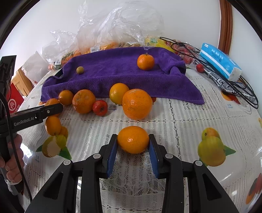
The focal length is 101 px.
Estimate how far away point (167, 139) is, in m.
0.123
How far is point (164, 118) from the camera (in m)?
0.144
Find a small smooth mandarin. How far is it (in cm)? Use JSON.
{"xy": [133, 139], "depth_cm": 10.0}
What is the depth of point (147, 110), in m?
0.128
